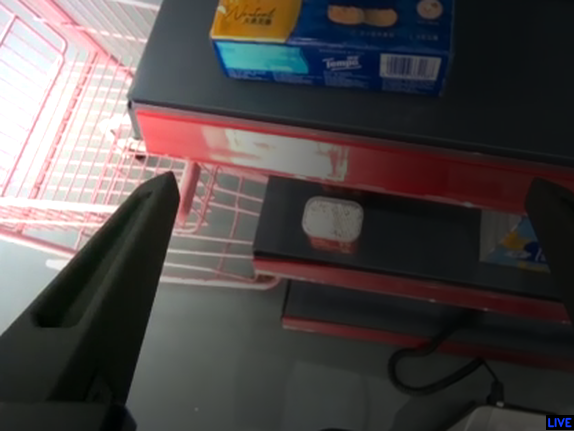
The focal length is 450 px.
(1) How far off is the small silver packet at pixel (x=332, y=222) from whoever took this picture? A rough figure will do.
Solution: About 67 cm
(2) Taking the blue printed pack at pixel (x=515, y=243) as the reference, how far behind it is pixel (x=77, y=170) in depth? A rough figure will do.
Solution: About 74 cm
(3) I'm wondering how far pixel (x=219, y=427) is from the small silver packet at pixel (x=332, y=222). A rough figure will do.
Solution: About 81 cm
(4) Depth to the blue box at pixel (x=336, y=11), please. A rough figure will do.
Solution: About 30 cm
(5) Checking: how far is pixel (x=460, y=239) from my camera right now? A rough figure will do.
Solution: About 72 cm
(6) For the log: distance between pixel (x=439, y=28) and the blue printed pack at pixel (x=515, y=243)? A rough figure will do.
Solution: About 40 cm
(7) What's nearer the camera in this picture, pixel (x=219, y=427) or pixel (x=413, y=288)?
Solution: Pixel (x=413, y=288)
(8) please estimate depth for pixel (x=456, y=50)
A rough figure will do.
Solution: About 34 cm
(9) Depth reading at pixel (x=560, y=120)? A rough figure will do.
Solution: About 31 cm
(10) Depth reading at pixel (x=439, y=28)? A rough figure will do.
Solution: About 29 cm
